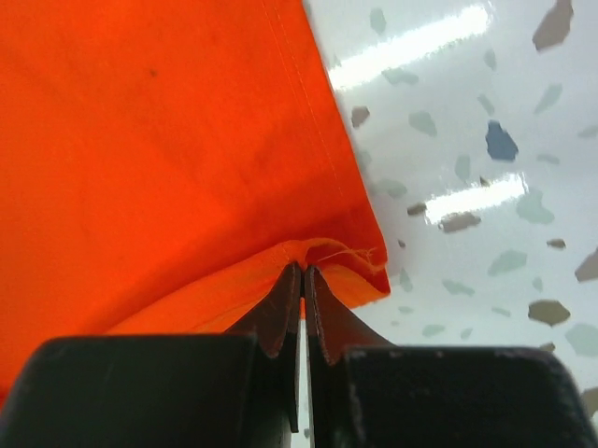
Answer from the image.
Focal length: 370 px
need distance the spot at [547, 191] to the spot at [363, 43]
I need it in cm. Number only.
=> 11.7
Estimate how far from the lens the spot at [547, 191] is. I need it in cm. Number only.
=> 18.2
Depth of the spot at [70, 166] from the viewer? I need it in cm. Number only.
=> 22.9
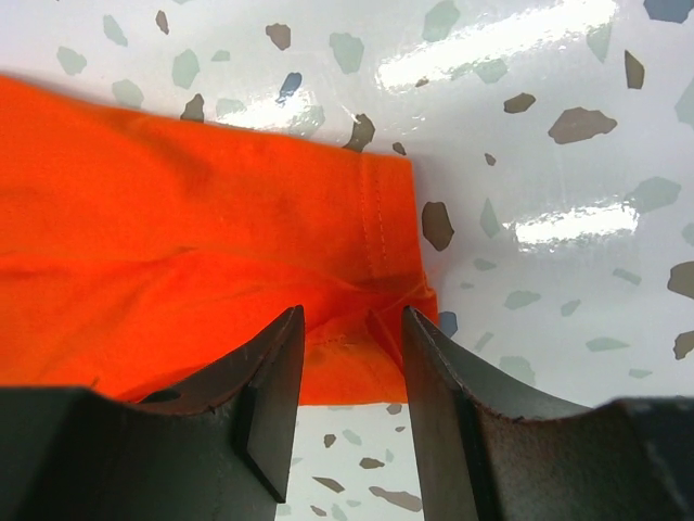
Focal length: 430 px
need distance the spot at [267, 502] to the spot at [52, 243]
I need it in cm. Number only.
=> 19.0
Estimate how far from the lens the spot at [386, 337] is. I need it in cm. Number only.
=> 18.1
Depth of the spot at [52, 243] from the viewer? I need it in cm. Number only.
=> 21.2
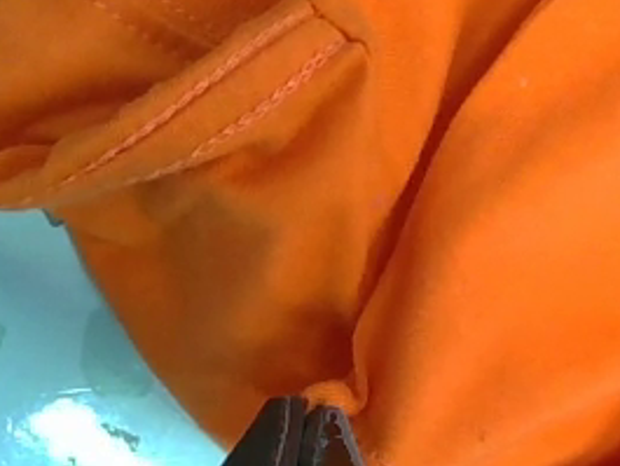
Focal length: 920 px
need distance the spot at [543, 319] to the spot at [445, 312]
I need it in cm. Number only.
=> 2.8
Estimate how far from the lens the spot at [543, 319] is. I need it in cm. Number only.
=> 17.8
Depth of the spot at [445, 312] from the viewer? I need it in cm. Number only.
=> 16.1
